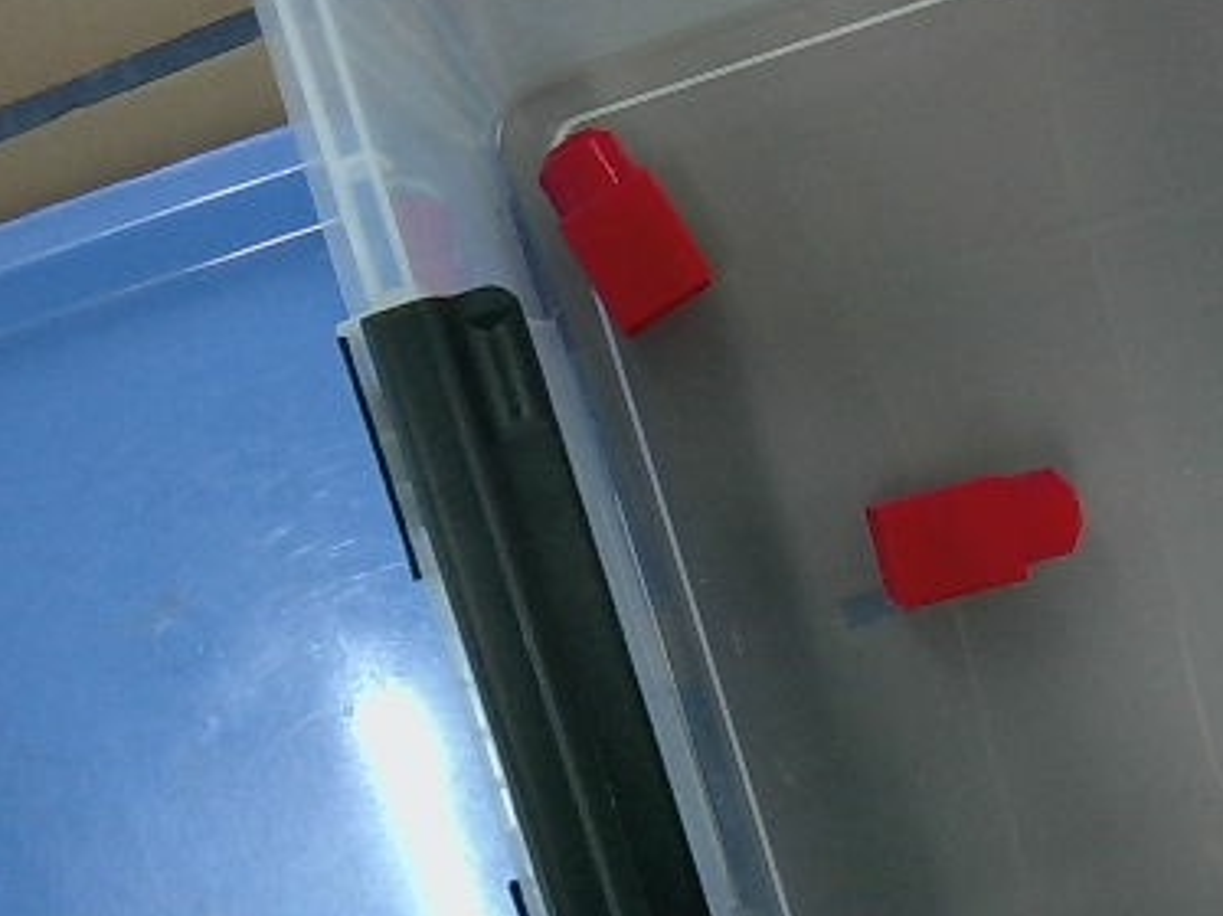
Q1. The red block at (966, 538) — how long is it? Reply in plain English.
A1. The true length of the red block at (966, 538), not its pixel size, is 6.2 cm.

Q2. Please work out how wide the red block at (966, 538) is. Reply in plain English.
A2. The true width of the red block at (966, 538) is 3.1 cm.

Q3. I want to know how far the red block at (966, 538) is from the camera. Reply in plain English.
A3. The red block at (966, 538) has a depth from the camera of 44.0 cm.

